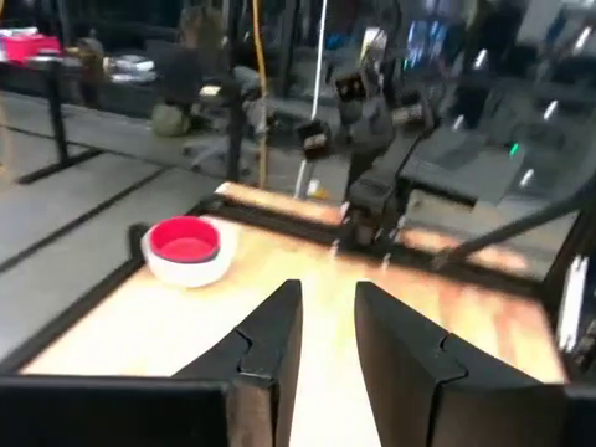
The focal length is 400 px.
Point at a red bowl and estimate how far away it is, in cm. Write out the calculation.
Pixel: (184, 237)
Edge pixels: (149, 239), (219, 239)
Apparent size = 219 - 149 = 70 px
Real size: about 12.0 cm
Distance = focal length * real size / apparent size = 400 * 12.0 / 70 = 68.6 cm
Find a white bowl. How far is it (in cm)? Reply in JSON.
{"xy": [184, 275], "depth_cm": 67.3}
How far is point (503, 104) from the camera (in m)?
3.18
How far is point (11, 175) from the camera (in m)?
2.70
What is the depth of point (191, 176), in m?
3.04
